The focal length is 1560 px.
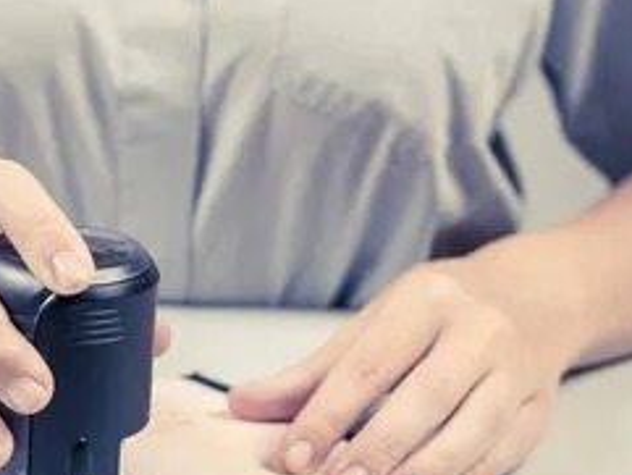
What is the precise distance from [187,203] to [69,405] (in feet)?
1.45

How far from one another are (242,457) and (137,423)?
13 cm

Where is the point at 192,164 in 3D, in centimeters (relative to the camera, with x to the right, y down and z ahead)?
(-8, -5, 96)

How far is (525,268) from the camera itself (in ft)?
2.79

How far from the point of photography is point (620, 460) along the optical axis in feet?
2.50

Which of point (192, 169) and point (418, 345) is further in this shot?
point (192, 169)

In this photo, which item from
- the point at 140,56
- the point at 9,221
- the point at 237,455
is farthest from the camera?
the point at 140,56

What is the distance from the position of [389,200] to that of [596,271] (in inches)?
6.6

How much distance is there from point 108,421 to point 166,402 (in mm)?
209

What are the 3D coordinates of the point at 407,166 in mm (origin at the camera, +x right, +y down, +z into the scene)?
(57, -44, 983)

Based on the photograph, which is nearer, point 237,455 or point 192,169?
point 237,455

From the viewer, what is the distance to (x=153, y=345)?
1.93ft

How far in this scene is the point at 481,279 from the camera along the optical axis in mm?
813

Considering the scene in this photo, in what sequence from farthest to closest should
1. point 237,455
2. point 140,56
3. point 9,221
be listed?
point 140,56, point 237,455, point 9,221

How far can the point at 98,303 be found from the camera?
53cm

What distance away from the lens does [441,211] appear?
100cm

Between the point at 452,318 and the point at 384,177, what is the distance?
27cm

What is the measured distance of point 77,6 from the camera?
892mm

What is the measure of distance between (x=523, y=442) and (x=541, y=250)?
7.0 inches

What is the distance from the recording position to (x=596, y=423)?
2.66ft

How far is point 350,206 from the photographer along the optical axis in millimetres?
1002

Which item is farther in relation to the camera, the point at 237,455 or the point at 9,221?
the point at 237,455

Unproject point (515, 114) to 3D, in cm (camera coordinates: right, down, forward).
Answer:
(19, -12, 152)
